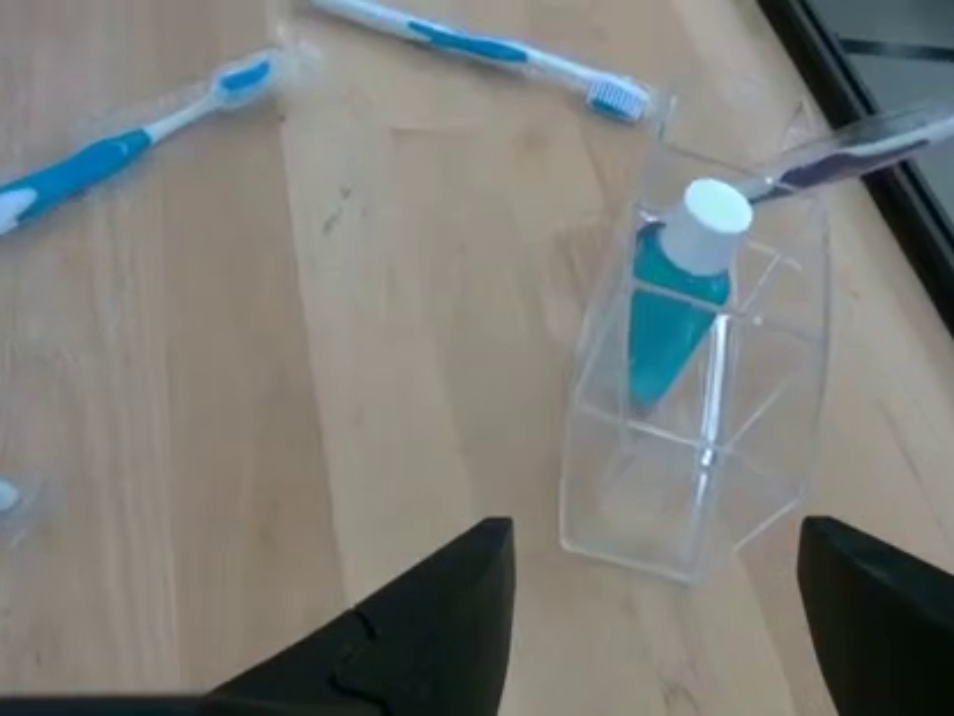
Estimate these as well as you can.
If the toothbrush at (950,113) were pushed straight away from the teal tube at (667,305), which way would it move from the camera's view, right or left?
right
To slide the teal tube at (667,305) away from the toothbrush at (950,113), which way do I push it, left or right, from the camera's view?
left
